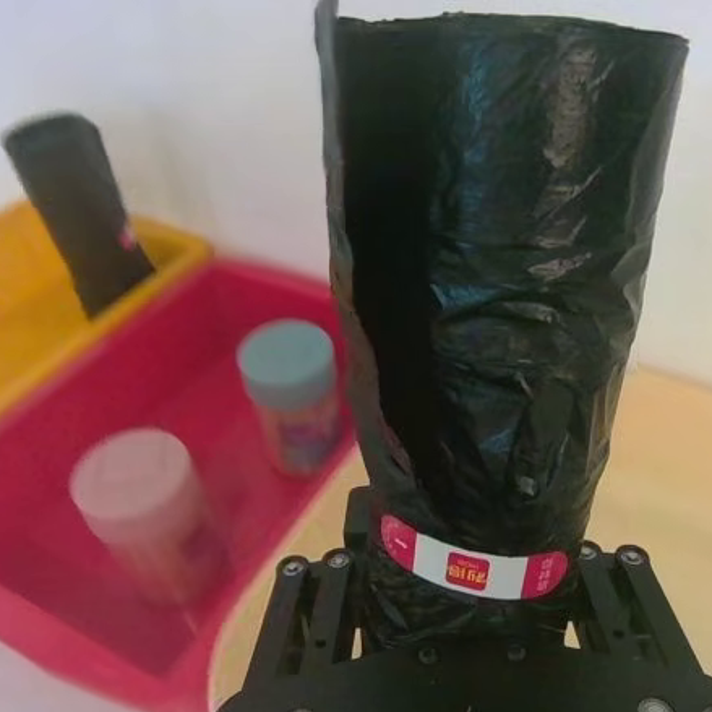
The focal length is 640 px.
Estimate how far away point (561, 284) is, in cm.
8.5
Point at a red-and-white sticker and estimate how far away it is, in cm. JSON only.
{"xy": [456, 568], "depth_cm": 11.2}
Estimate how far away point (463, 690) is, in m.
0.106
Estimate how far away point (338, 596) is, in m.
0.136
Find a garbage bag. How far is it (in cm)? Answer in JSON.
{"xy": [497, 145], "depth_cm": 7.5}
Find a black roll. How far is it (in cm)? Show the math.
Pixel: (57, 153)
Edges: (45, 225), (117, 191)
Size in the image = √((117 - 45)² + (225 - 191)²) = 80 px
Physical size ≈ 4.4 cm
Distance from the camera = focal length · physical size / size in the image = 640 · 4.4 / 80 = 35.2 cm
